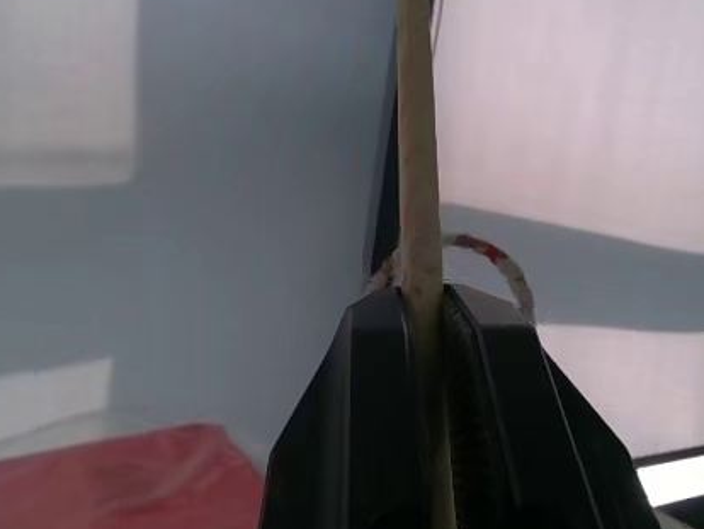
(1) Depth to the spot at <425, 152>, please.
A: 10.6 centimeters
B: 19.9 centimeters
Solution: A
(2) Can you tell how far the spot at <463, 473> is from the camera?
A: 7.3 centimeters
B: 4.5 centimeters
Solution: A
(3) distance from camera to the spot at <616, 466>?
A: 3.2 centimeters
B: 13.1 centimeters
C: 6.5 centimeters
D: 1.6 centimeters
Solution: C
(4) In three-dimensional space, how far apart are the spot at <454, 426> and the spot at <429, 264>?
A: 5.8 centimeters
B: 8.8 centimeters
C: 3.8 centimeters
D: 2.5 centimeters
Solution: D
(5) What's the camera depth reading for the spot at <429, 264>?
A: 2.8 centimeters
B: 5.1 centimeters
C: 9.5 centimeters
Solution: C
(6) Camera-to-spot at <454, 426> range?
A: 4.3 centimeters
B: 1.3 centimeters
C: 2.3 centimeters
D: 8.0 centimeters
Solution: D
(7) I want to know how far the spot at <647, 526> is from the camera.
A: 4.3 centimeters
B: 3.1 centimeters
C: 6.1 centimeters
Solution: C
